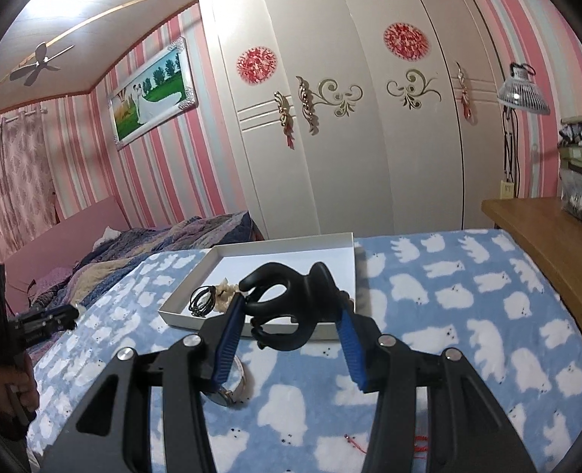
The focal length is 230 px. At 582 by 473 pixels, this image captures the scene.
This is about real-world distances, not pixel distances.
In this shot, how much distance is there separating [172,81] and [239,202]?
53.98 inches

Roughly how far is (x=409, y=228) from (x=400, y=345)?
3.981 ft

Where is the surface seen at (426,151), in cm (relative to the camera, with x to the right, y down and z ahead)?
(65.7, -41.0, 93.2)

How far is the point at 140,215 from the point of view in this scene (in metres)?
2.44

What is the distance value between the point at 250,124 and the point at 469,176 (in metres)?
1.17

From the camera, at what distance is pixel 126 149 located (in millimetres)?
2075

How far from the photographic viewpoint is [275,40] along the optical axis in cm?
86.5

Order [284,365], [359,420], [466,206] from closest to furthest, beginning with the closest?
[359,420], [284,365], [466,206]

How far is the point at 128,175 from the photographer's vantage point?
2.23m

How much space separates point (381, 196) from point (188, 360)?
1.18 metres

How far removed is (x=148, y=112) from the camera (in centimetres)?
179.4

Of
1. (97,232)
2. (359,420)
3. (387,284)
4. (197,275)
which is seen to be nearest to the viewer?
(359,420)

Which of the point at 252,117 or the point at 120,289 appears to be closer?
the point at 120,289

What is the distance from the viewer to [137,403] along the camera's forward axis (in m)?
0.05

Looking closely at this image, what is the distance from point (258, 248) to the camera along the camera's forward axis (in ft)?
1.73

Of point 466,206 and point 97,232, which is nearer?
point 466,206

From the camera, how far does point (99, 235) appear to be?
2.12 metres

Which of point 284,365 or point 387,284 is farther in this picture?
point 387,284

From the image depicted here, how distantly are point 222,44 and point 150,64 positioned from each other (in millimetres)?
1380

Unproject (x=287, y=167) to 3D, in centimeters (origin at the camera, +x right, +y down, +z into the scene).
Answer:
(-1.9, -35.8, 116.7)

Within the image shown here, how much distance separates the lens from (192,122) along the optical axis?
1.78 metres

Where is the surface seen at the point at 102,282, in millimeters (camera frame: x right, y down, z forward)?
(-1108, 271, 1015)

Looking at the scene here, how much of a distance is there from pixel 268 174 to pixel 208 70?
1.27 metres
